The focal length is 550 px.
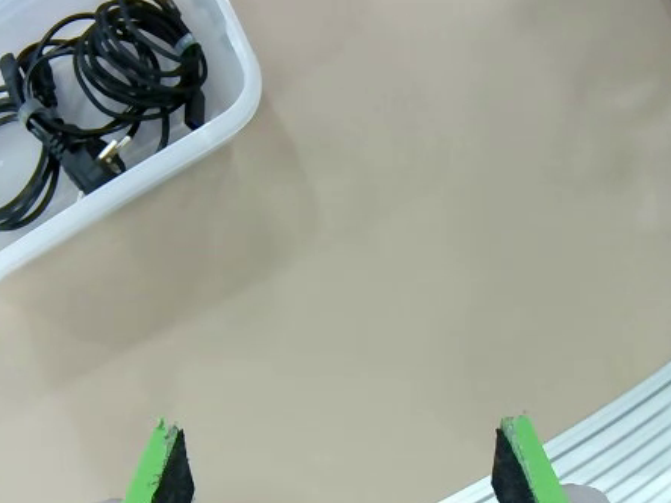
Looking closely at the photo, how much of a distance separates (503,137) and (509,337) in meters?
0.18

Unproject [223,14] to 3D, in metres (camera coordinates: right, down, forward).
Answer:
(-0.072, -0.154, 0.329)

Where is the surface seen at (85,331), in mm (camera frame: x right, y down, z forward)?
(-211, 64, 427)

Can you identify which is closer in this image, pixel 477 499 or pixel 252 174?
pixel 252 174

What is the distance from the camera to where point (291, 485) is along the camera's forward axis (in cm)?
43.8

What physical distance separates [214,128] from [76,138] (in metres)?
0.11

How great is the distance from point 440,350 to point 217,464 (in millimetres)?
213

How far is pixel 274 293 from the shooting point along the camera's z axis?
44.3 cm

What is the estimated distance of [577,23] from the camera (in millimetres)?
479

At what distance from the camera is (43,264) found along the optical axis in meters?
0.43

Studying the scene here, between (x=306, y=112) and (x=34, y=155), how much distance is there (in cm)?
23.7

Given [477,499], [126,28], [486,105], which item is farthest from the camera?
[477,499]

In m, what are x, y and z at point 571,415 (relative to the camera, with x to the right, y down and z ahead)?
(0.220, 0.150, 0.462)

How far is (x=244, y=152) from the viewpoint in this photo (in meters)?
0.45

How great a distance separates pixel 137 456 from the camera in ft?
1.40

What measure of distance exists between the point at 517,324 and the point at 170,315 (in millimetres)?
296

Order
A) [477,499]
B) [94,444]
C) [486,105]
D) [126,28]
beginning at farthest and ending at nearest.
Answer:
1. [477,499]
2. [486,105]
3. [94,444]
4. [126,28]

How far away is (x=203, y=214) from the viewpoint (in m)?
0.44

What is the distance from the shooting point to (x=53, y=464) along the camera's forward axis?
1.374 feet

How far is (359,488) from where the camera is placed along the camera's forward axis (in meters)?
0.44

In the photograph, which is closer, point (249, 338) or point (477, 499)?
point (249, 338)

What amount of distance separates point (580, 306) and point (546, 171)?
0.416ft
